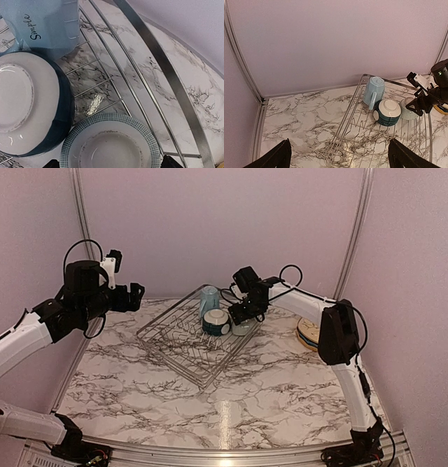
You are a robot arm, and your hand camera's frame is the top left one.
**Tell me which way, left or right, the TCP should go for the mug located at column 42, row 24.
A: left
B: right**
A

**Tell me which way, left or right, the TCP should go for the teal bowl located at column 22, row 103.
A: right
B: left**
B

**Compute the depth of the teal bowl located at column 22, row 103 in camera coordinates.
A: 180 mm
B: 91 mm
C: 23 mm
D: 46 mm**
B

